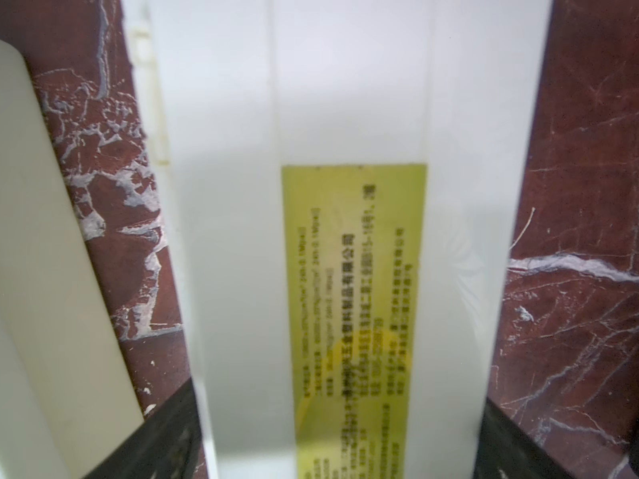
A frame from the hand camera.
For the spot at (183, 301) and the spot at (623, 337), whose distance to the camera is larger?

The spot at (623, 337), I'd say.

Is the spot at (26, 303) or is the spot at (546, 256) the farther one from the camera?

The spot at (546, 256) is the farther one.

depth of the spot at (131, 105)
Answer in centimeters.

Close to 15.4 centimetres.

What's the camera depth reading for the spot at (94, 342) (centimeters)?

Roughly 16.6 centimetres.

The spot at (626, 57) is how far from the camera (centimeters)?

15.1 centimetres from the camera.

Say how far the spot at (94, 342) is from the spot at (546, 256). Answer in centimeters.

It comes to 29.1 centimetres.

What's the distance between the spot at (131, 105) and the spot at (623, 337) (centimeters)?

Close to 35.7 centimetres.

